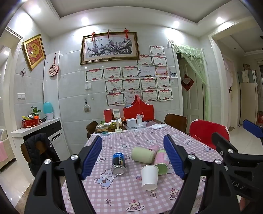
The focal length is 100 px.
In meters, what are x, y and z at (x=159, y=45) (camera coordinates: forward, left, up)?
(1.571, -0.507, 1.210)

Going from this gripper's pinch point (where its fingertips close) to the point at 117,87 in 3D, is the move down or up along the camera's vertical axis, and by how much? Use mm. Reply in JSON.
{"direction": "up", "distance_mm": 381}

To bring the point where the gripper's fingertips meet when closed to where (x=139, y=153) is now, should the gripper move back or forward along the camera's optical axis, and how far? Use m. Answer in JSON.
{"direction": "forward", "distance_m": 0.344}

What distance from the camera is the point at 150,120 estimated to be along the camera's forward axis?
1.411 metres

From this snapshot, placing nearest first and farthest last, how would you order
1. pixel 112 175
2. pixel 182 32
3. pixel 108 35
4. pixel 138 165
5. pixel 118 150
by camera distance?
pixel 112 175 < pixel 138 165 < pixel 118 150 < pixel 108 35 < pixel 182 32

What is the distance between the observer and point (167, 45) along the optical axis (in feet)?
5.241

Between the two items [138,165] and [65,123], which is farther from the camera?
[65,123]

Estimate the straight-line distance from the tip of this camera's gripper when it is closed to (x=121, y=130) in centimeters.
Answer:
96.2

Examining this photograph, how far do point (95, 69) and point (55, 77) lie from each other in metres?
0.752

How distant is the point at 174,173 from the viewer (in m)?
0.361

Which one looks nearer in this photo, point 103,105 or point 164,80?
point 103,105

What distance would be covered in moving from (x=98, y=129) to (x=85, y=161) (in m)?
1.086

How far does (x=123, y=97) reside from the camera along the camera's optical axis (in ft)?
5.100

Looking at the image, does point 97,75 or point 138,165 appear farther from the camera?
point 97,75

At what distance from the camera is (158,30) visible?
1540 mm

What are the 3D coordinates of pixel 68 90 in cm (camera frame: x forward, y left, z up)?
(139.5, 104.8, 31.6)

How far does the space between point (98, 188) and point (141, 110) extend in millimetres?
1163

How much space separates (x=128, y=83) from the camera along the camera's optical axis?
1549 mm

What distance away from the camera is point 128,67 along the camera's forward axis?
152.5 centimetres

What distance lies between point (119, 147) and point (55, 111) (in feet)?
4.592

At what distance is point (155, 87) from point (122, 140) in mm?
1126

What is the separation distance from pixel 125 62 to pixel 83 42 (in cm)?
86.6

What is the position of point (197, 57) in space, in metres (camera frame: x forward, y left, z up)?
(1.701, -1.463, 1.178)

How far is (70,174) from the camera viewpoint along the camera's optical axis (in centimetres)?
5.4

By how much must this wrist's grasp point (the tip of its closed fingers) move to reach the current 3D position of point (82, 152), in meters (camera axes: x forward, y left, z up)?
(-0.047, 0.048, -0.006)

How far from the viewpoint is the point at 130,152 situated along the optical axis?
0.607 meters

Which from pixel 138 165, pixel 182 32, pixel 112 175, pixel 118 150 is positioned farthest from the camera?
pixel 182 32
